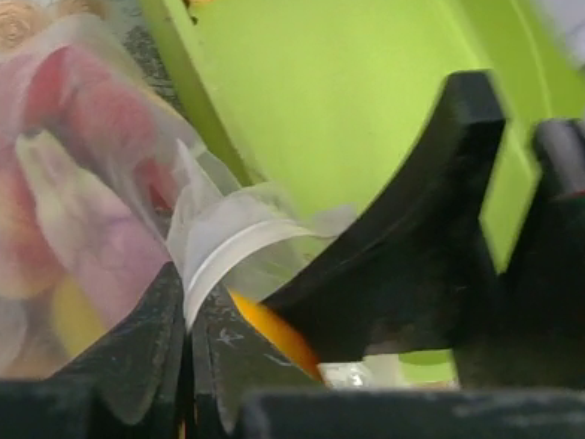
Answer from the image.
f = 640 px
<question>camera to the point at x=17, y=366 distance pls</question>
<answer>Around 251 mm.</answer>
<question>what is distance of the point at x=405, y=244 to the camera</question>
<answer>It's roughly 175 mm from the lens.</answer>
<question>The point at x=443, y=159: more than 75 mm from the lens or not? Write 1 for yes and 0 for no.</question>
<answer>1</answer>
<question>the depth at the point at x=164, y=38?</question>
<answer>322 mm.</answer>
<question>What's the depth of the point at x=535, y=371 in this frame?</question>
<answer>Around 154 mm.</answer>
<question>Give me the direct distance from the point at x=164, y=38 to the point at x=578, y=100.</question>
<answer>Roughly 290 mm in a straight line.</answer>
